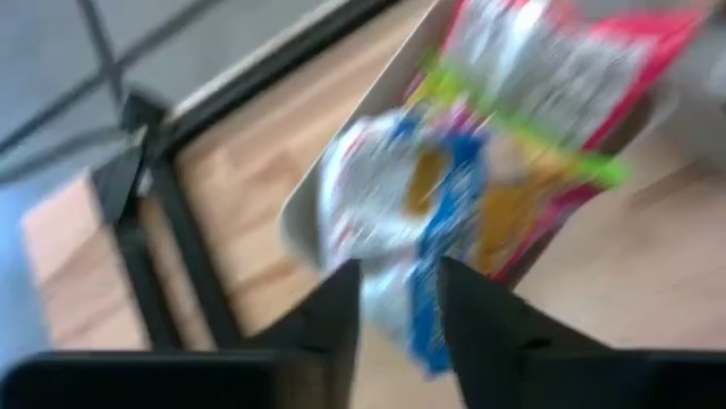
estimated 3D distance, point x=576, y=64 to point x=458, y=19: 0.064 m
greater camera distance (point x=1, y=170, point x=692, y=181): point x=1, y=170
viewer distance to point x=576, y=64: 0.180 m
direct distance point x=377, y=372–point x=692, y=181: 0.254 m
spatial distance point x=272, y=97 to point x=708, y=56: 0.328 m
